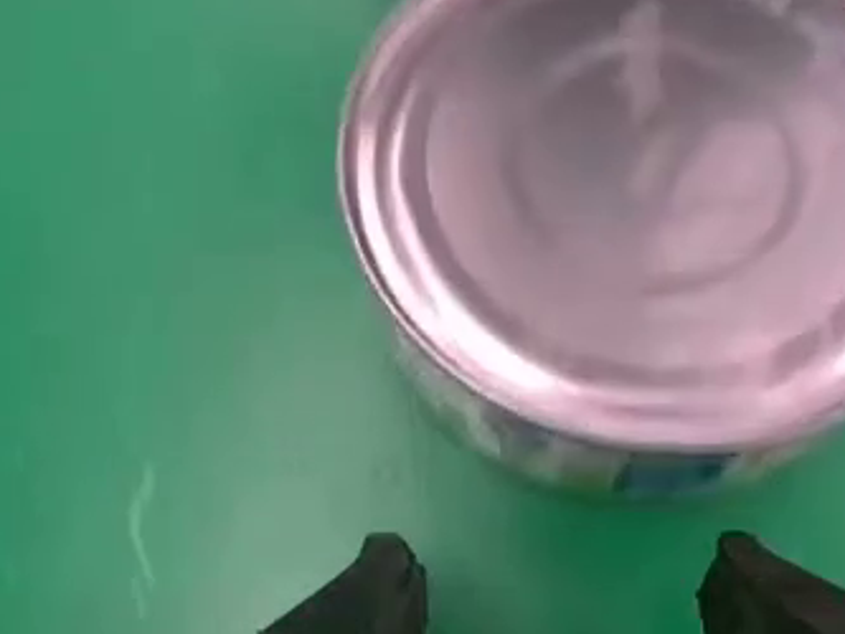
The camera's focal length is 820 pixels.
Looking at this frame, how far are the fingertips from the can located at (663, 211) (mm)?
48 mm

